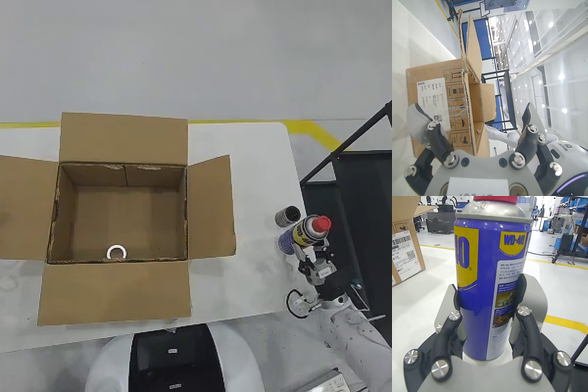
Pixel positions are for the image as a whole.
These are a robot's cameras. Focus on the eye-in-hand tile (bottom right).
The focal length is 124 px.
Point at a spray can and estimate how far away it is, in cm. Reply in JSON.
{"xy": [490, 251], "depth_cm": 8.2}
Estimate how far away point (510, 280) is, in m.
0.098
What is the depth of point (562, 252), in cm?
228.2
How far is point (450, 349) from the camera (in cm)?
7.3
